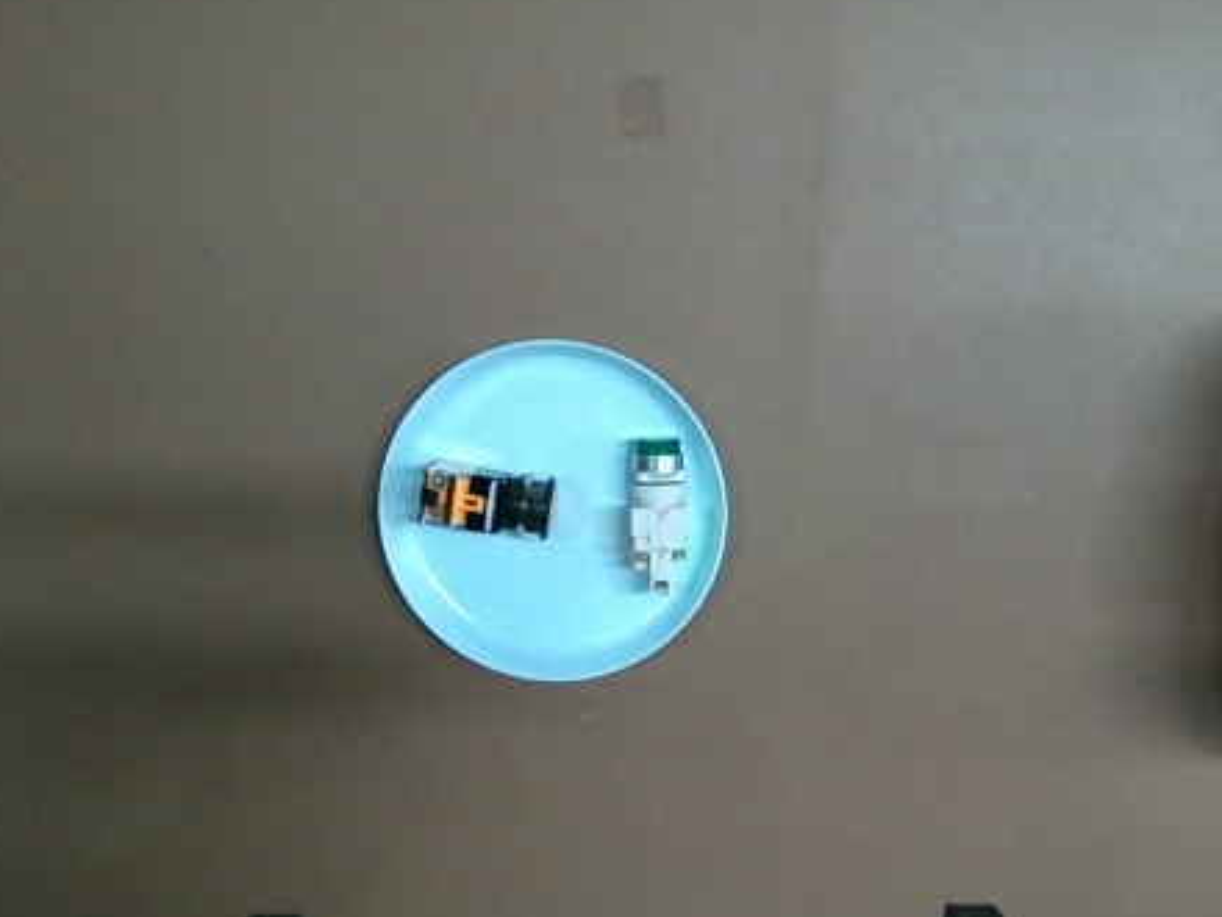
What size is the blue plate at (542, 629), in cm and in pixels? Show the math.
Actual size ≈ 18.8 cm
Edges: (429, 386), (677, 634)
Apparent size = √((677 - 429)² + (634 - 386)²) = 351 px
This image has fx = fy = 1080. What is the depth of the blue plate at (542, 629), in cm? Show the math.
Depth = focal length · actual size / apparent size = 1080 · 18.8 / 351 = 57.8 cm
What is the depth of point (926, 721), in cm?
62.2
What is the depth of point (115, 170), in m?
0.552
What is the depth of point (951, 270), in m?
0.573
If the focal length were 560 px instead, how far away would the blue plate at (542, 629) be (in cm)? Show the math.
Depth = focal length · actual size / apparent size = 560 · 18.8 / 351 = 30.0 cm
